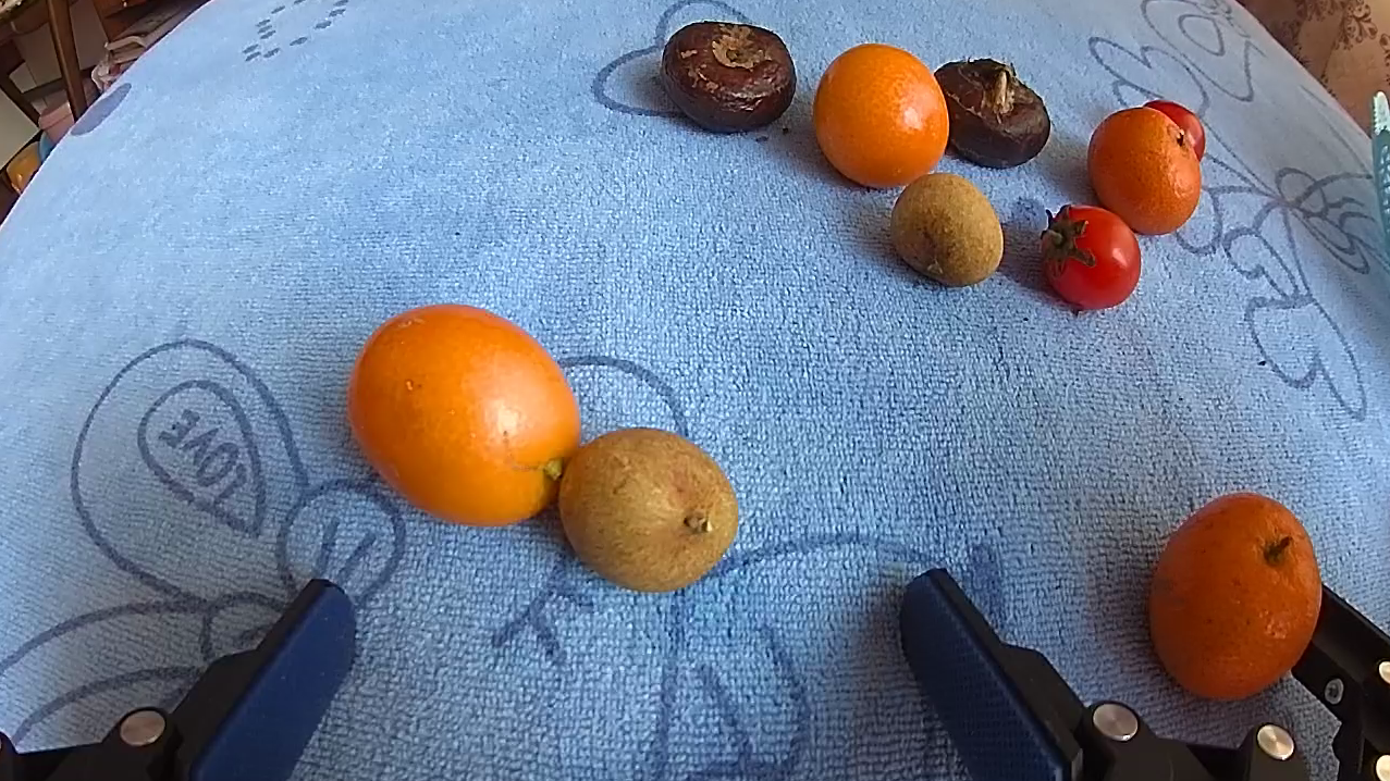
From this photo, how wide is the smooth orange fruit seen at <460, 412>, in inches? 1.5 inches
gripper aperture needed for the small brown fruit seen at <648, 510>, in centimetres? 2.7 centimetres
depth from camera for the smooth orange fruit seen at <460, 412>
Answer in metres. 0.100 metres
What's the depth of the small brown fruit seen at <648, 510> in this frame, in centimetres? 9.7 centimetres
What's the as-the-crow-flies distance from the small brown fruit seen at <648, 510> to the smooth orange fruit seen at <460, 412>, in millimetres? 32 millimetres
